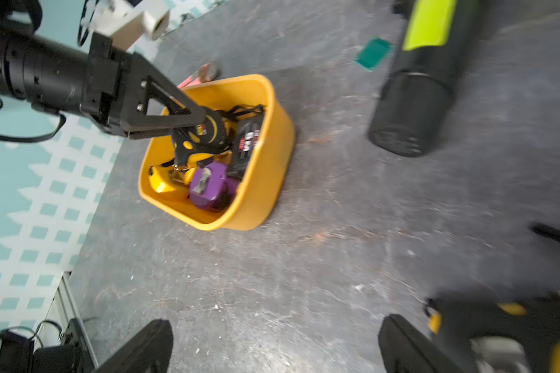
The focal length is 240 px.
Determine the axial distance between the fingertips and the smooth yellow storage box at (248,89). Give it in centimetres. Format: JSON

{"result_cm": 23.8}

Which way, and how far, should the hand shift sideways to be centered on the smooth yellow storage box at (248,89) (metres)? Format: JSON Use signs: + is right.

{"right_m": -0.033}

